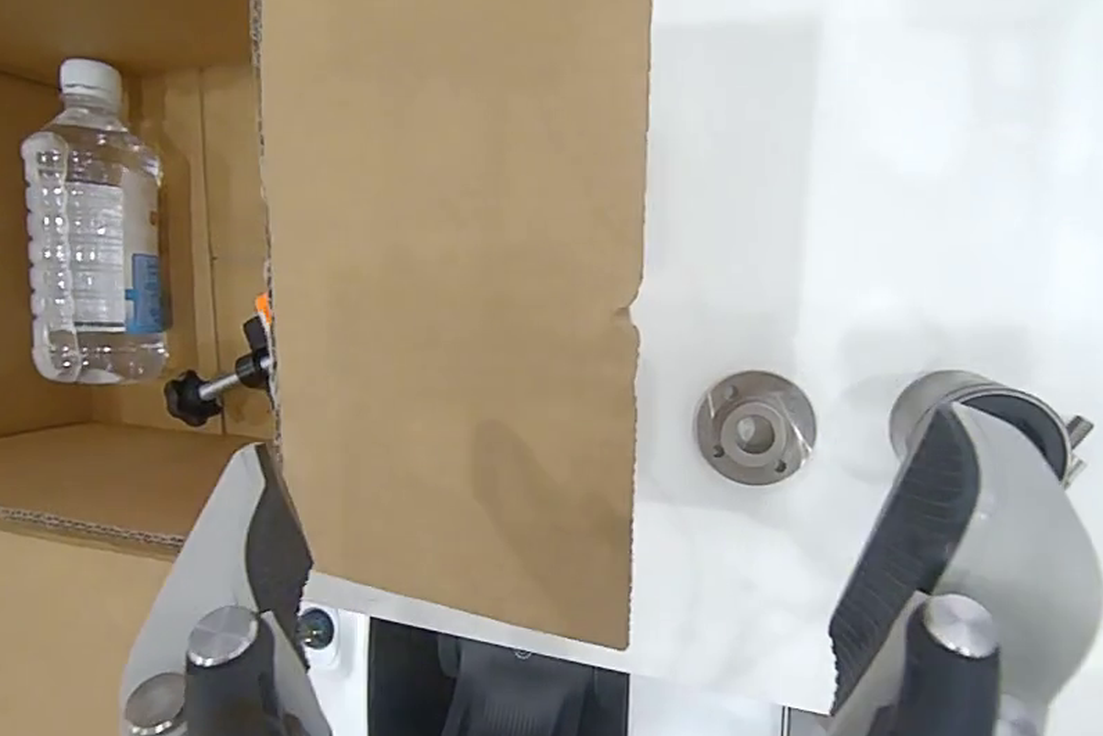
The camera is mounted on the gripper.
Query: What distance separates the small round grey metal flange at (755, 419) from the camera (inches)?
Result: 12.5in.
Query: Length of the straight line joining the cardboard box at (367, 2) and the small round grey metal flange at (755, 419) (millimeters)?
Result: 234mm.
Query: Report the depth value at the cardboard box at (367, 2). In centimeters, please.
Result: 18.4cm.
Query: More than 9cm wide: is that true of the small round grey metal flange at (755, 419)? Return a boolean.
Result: False
